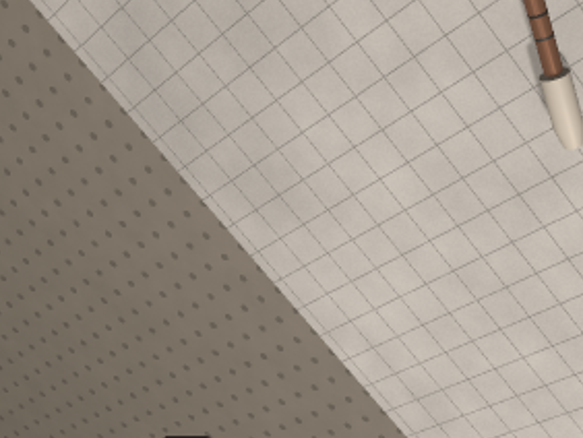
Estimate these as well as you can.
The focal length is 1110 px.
Could you work out the distance between point [431, 36] and the plug at [555, 71]? A rough figure will do. Tell me briefly. Answer: roughly 5 cm
Does point [141, 3] sit beyond the 63 cm mark from the camera? (Y/N) Answer: N
Report the depth value at point [21, 184]. A rough figure will do. Tell me briefly. Answer: It's about 178 cm away.
Find the depth of the plug at [555, 71]. A rough figure will do. Tell me briefly. Answer: It's 34 cm away.
